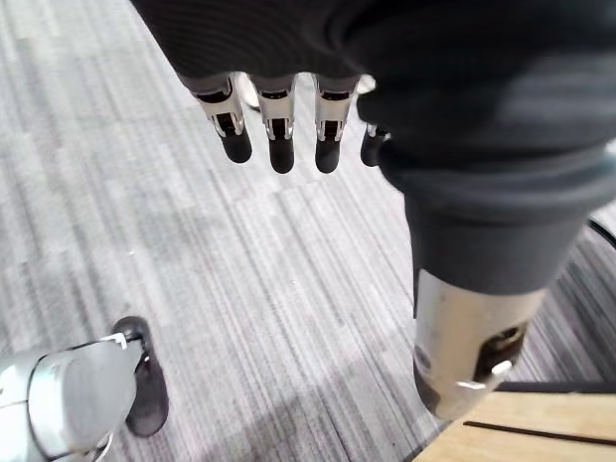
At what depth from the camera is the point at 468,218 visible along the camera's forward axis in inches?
2.68

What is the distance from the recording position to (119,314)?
517 mm

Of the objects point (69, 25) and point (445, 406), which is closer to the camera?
point (445, 406)

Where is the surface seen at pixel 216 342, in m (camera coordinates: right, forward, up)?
(-0.168, 0.546, -0.204)

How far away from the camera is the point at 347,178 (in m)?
0.817

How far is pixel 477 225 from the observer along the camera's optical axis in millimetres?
71

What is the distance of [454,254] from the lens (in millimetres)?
80

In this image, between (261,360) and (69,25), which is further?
(69,25)

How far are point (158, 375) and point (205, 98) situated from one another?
517 millimetres

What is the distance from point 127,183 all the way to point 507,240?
0.682 m

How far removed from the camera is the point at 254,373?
1.796 feet

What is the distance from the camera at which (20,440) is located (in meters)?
0.206

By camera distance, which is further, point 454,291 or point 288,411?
point 288,411

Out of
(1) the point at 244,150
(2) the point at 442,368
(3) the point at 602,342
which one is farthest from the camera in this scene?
(3) the point at 602,342

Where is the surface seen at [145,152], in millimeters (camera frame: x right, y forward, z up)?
(-342, 646, 165)

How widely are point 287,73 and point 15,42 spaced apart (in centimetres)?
92.3

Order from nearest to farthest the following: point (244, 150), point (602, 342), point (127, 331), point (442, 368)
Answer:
1. point (442, 368)
2. point (244, 150)
3. point (127, 331)
4. point (602, 342)

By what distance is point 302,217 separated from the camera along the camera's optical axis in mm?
717

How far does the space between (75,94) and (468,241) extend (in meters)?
0.832

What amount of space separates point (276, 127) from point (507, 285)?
0.124 m

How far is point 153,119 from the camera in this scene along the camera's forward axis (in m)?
0.681

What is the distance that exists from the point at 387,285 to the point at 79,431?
0.617 metres

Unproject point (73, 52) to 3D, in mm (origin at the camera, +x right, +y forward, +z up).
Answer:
(-523, 685, 397)
